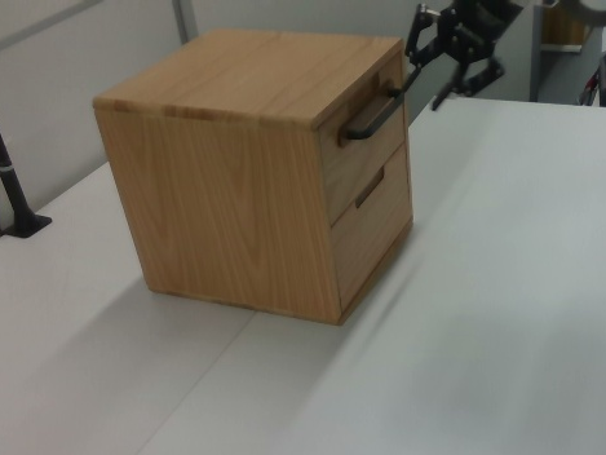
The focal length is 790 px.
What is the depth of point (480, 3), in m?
0.941
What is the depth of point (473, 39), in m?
0.994
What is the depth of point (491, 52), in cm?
100.5
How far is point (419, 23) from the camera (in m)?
0.984
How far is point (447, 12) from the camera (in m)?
0.978
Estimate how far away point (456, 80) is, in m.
1.032
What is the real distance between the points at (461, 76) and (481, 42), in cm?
5.0
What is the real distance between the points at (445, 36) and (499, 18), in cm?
7.7
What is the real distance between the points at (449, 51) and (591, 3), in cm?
23.4
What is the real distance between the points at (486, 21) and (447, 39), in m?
0.059
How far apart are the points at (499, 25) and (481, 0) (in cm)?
3.8
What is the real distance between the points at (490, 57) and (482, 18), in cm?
7.3
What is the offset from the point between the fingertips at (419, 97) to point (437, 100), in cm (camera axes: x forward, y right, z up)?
-0.1, 2.4, -0.4
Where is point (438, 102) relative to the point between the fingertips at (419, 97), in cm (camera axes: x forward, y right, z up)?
-0.9, 2.6, -0.9
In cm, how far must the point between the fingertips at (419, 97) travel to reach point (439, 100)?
2.9
